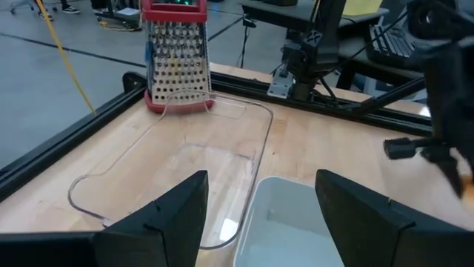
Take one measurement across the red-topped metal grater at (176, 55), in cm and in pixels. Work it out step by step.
Real size ≈ 11.9 cm
Opposite edges: (145, 57), (206, 54)
Apparent size = sqrt((206 - 145)^2 + (57 - 54)^2) = 61 px
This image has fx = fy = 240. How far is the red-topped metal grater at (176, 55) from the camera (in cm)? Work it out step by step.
Distance = focal length * real size / apparent size = 240 * 11.9 / 61 = 46.8 cm
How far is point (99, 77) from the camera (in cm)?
248.2
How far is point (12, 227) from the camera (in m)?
0.299
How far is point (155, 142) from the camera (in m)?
0.453
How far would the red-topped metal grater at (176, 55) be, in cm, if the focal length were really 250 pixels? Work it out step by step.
Distance = focal length * real size / apparent size = 250 * 11.9 / 61 = 48.8 cm
